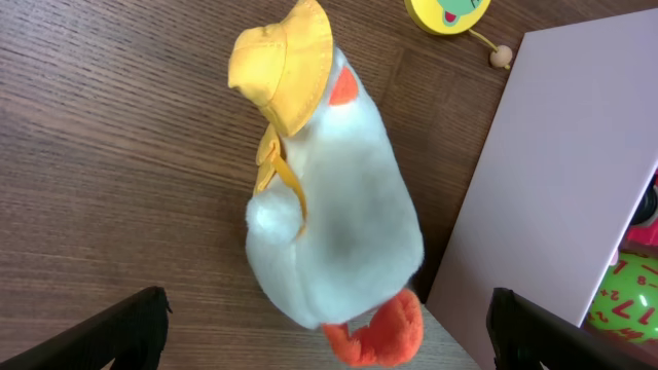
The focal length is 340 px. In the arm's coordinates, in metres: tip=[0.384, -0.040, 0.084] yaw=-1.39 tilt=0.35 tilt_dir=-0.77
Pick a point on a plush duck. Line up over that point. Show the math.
Plush duck: pixel (334, 237)
Spot straight below the gripper: (305, 258)
Offset right in the picture ≈ 0.010 m
Offset up in the picture ≈ 0.007 m
Picture right, in the arm's axes = (cos(yaw), sin(yaw)) = (cos(-1.39), sin(-1.39)) = (0.180, -0.984)
Picture up, in the arm's axes = (-sin(yaw), cos(yaw)) = (0.984, 0.180)
Move = offset right × picture right + offset up × picture up = 0.010 × (0.180, -0.984) + 0.007 × (0.984, 0.180) = (0.009, -0.009) m
New position = tip + move = (0.384, -0.040) + (0.009, -0.009) = (0.393, -0.049) m
Distance to move = √(0.009² + (-0.009)²) = 0.013 m
Already lined up (within 0.02 m)? 0.013 < 0.02, so yes
